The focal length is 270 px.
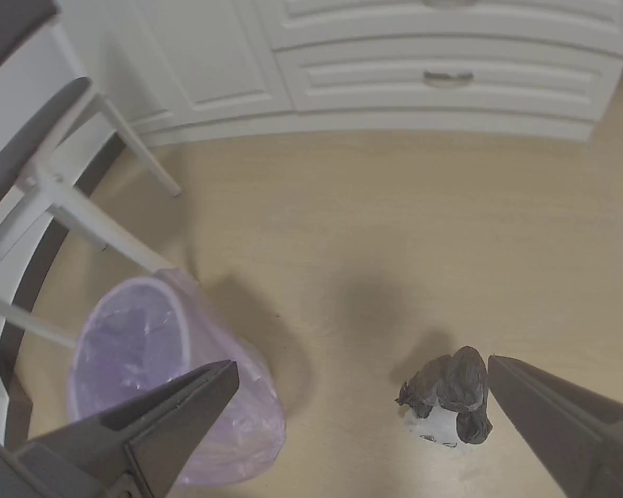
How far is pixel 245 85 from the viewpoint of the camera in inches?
26.24

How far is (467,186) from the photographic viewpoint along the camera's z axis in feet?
1.694

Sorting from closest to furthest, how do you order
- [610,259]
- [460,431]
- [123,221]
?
[460,431]
[610,259]
[123,221]

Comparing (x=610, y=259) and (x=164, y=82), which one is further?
(x=164, y=82)

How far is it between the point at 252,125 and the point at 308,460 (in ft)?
2.810

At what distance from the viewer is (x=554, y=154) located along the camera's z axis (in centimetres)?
47.5

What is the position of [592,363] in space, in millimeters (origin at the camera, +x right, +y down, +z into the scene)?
(446, 203, 283)

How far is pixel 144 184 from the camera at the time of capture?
36.45 inches

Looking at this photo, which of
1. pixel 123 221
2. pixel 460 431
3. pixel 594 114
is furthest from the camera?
pixel 123 221

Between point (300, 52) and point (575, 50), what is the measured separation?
0.596m

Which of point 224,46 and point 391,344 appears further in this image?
point 224,46

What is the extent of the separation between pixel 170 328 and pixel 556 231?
0.652 metres

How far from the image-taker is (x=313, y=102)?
657 mm

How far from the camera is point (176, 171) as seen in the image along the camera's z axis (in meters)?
0.891

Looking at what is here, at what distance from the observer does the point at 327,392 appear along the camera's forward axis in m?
0.423

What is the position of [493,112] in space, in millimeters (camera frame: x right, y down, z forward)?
(424, -324, 505)

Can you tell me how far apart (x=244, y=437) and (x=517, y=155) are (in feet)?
2.434

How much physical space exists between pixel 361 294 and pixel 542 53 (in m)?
0.608

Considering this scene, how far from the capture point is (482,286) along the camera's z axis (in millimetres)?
415

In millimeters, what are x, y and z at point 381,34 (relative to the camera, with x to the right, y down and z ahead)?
(128, -433, 440)

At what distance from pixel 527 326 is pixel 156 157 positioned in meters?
1.261

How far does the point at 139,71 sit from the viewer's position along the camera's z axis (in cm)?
69.2

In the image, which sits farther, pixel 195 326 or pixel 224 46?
pixel 224 46
